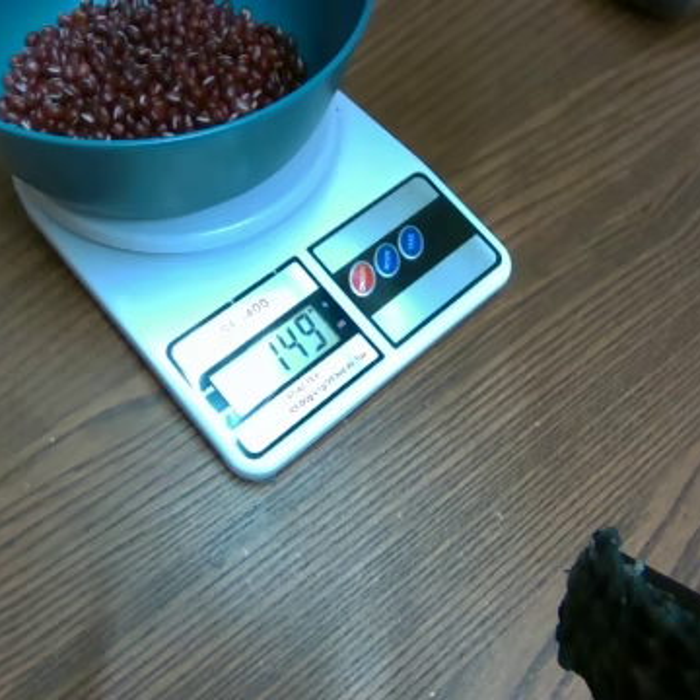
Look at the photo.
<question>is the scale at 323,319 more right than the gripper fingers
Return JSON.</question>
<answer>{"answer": true}</answer>
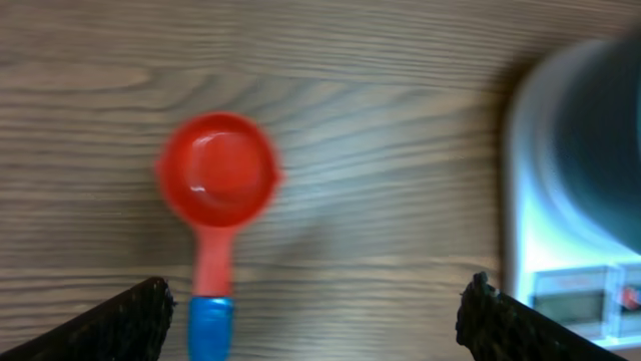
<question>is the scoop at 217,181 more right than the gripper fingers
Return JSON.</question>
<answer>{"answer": false}</answer>
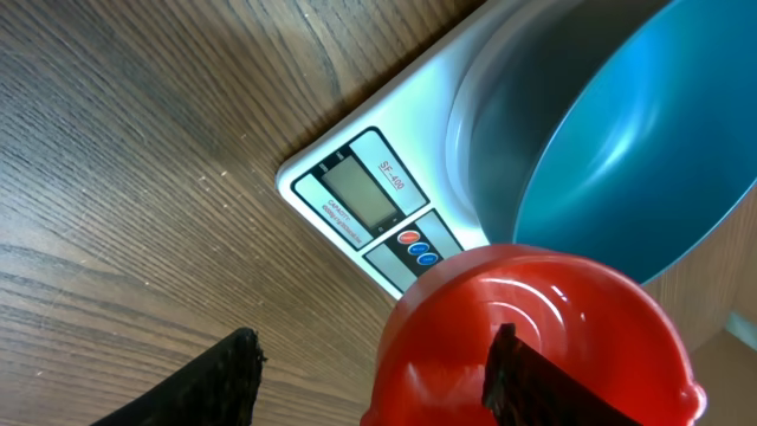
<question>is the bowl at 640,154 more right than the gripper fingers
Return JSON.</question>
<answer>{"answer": true}</answer>
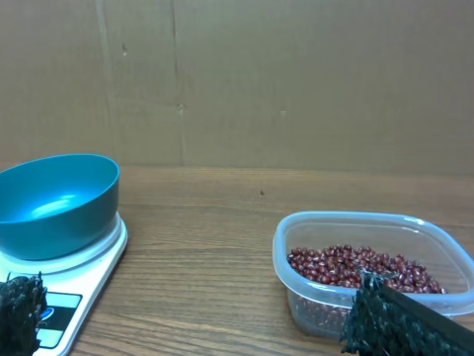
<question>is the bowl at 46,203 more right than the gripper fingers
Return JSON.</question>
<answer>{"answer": false}</answer>
